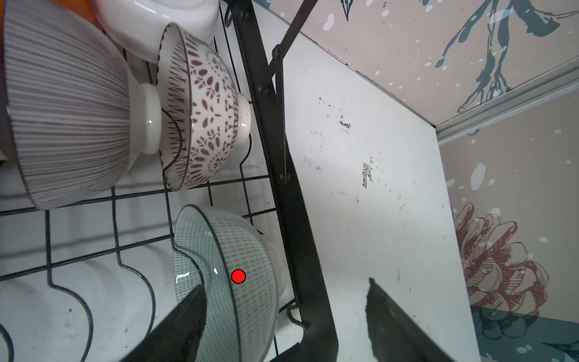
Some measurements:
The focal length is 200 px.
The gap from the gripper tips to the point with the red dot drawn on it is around 2.6 cm.
